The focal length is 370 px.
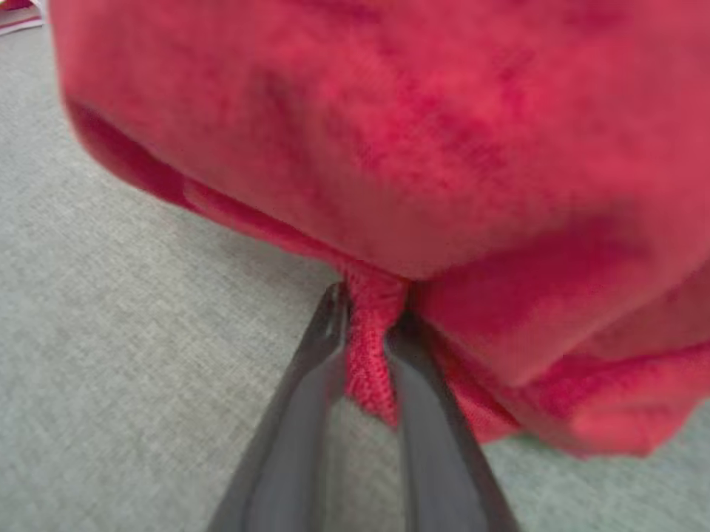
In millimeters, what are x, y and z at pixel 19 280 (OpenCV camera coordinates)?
(-105, 5, 110)

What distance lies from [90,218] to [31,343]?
46 millimetres

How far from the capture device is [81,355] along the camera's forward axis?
94mm

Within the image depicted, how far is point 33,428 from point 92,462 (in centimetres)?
2.0

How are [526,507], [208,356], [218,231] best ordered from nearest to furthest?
1. [526,507]
2. [208,356]
3. [218,231]

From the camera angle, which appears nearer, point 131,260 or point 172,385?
point 172,385

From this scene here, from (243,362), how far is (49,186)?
0.11m

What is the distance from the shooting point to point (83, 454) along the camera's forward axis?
0.263 feet

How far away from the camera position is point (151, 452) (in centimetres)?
8.0

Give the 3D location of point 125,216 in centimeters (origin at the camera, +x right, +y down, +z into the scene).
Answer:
(-7.8, -1.7, 12.3)

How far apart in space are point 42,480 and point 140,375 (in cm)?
2.9

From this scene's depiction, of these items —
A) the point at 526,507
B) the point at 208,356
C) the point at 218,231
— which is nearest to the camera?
the point at 526,507

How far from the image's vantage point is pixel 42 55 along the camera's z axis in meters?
0.21

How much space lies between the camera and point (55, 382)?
0.09 meters

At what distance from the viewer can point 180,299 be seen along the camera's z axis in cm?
10.2

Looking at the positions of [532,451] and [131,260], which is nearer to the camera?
[532,451]

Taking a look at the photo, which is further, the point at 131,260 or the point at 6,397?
the point at 131,260

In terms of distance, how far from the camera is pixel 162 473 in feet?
0.25

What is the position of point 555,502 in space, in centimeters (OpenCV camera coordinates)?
(4.0, 4.7, 7.1)

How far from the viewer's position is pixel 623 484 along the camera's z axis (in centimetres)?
7.2

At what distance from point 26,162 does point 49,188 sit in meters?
0.03

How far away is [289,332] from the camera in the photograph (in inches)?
3.71

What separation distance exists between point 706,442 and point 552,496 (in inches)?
1.47
